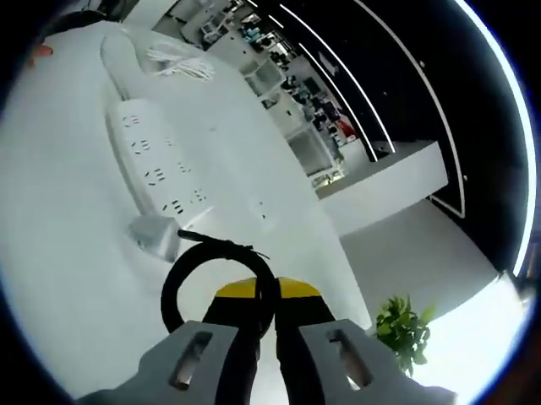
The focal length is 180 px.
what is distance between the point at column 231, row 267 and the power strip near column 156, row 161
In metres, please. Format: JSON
{"result_m": 0.19}

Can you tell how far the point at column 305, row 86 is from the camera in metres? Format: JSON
{"result_m": 4.46}

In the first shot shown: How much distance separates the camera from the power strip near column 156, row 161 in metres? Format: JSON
{"result_m": 0.19}

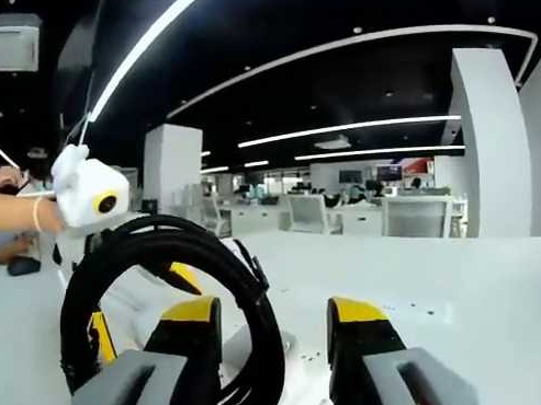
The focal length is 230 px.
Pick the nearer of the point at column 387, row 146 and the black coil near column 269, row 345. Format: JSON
{"result": "black coil near column 269, row 345"}

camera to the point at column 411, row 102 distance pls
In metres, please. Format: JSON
{"result_m": 3.23}

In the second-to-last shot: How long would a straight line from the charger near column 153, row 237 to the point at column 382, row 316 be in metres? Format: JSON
{"result_m": 0.76}

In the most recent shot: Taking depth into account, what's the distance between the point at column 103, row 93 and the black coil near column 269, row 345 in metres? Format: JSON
{"result_m": 4.18}

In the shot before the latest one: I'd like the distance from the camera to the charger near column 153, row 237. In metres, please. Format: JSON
{"result_m": 0.14}

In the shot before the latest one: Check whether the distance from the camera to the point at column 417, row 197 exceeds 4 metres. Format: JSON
{"result": false}

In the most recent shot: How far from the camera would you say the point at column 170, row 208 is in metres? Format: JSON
{"result_m": 4.47}

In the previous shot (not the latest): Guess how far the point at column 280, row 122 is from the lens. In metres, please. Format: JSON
{"result_m": 2.06}

